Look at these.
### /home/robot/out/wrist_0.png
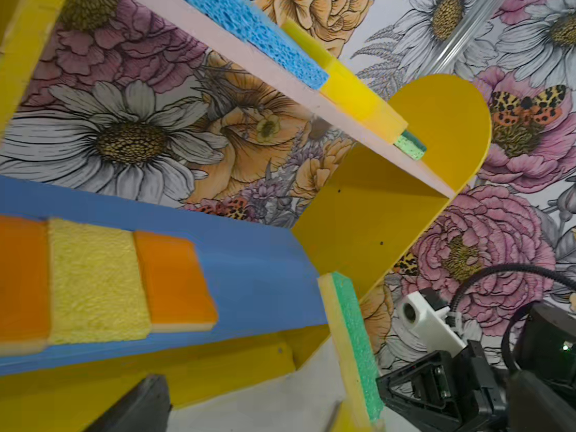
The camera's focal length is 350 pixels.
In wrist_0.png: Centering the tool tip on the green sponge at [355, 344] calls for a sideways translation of 16 millimeters right.
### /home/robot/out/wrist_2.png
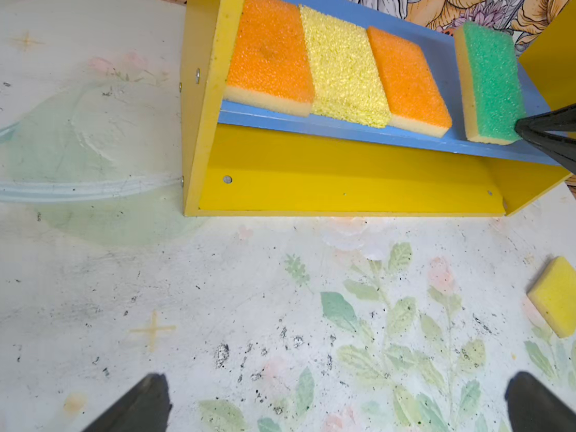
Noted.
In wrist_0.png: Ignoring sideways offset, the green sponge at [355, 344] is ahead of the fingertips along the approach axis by 157 millimeters.
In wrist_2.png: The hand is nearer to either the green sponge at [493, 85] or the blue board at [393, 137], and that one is the blue board.
